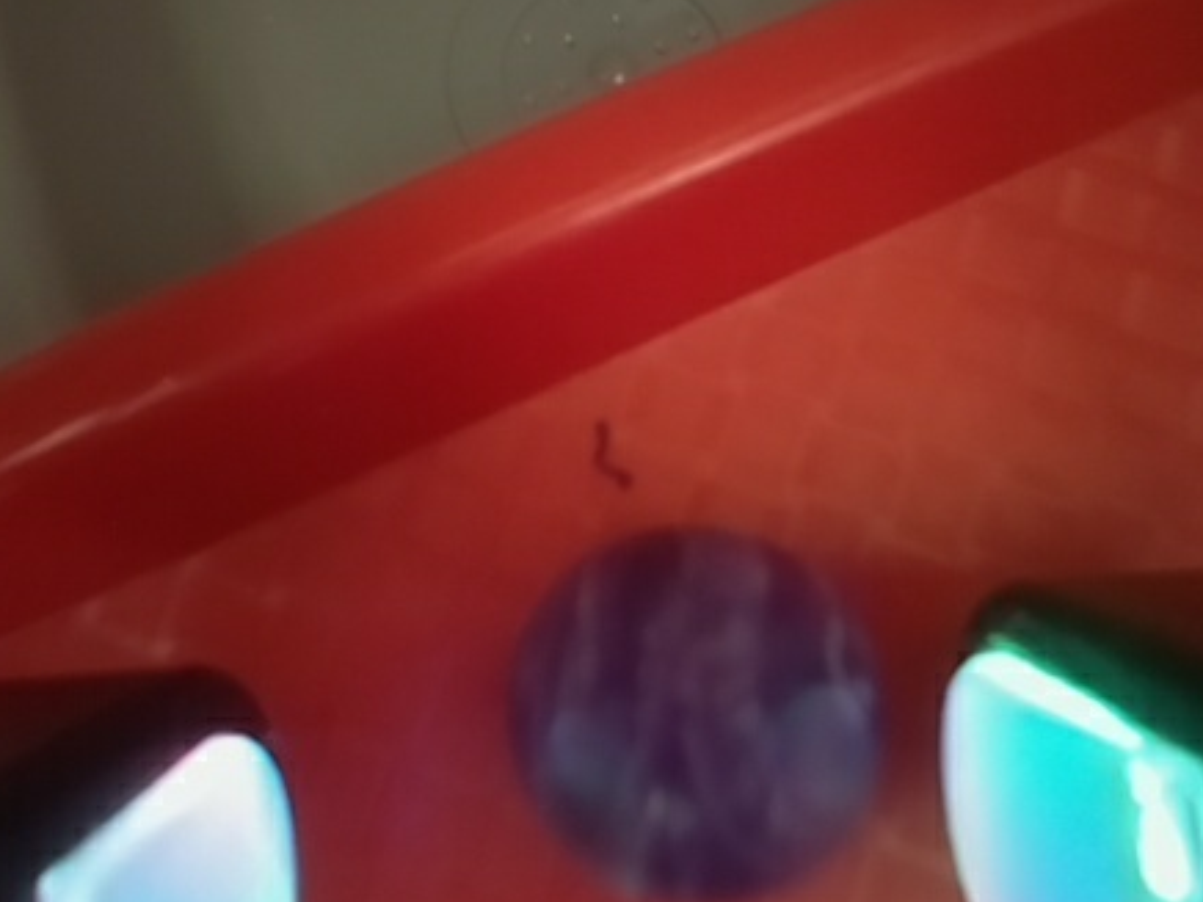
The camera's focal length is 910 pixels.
### what is distance of the small glossy purple marbled ball to the camera
2.2 inches

### What distance separates the red tray from the camera?
3.3 inches

### Please check if the small glossy purple marbled ball's width goes beyond 2 inches. True or false?
False

